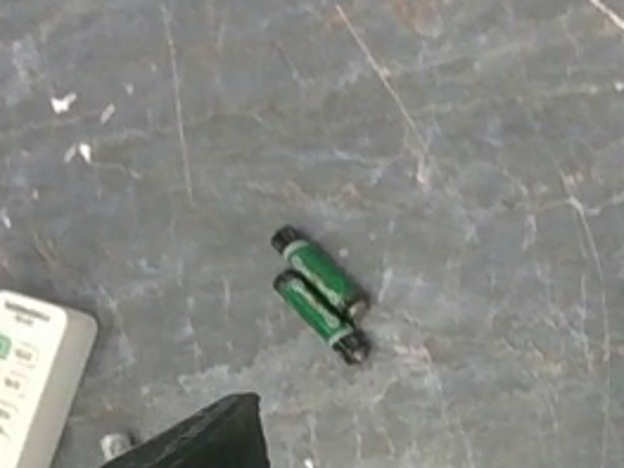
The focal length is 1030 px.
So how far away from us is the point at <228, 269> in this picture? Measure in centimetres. 39.8
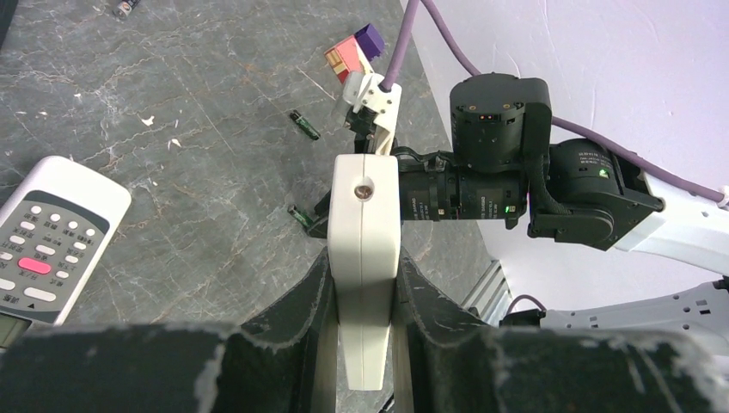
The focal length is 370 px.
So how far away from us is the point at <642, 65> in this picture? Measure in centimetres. 62.0
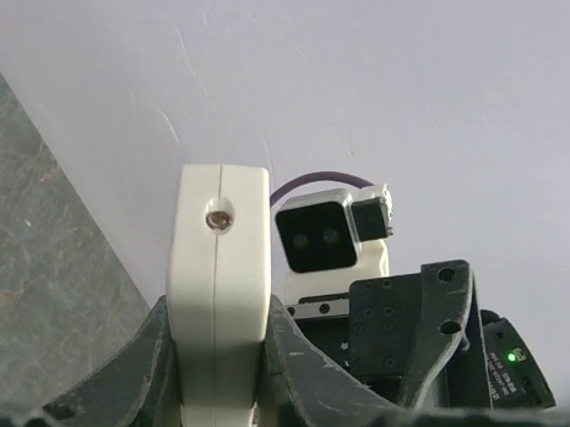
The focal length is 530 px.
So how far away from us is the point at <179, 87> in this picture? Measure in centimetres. 75.4
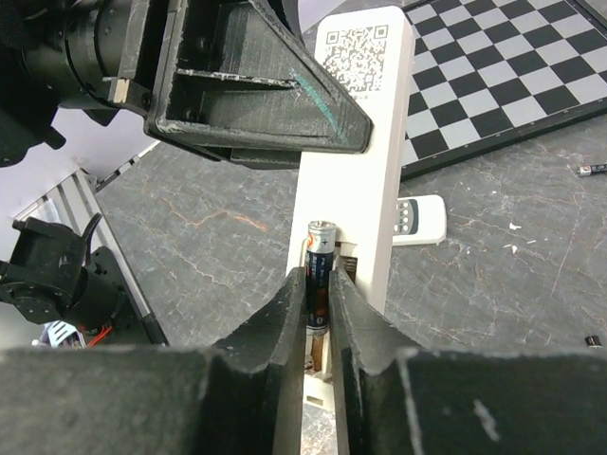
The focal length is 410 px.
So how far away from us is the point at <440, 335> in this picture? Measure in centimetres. 36.7
